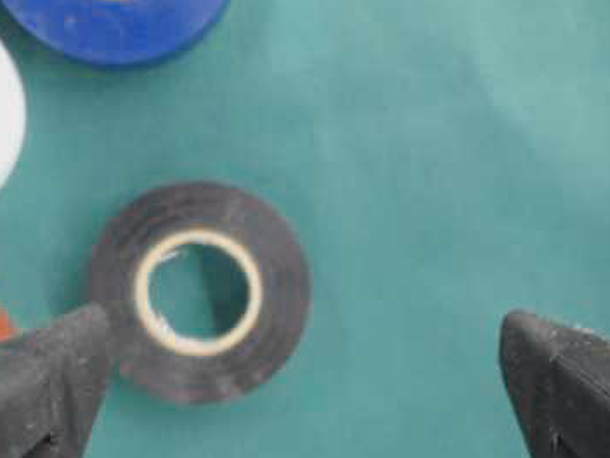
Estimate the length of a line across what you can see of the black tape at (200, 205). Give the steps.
Real size ≈ 6.7 cm
Edge pixels: (161, 189), (244, 393)
Size in the image = √((244 − 161)² + (393 − 189)²) = 220 px
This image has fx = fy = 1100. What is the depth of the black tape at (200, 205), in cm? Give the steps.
Distance = focal length × real size / size in the image = 1100 × 6.7 / 220 = 33.5 cm
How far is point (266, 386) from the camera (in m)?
0.35
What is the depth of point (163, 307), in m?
0.35
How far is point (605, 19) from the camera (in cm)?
35.9
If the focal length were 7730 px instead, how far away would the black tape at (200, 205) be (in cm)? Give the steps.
Distance = focal length × real size / size in the image = 7730 × 6.7 / 220 = 235.4 cm
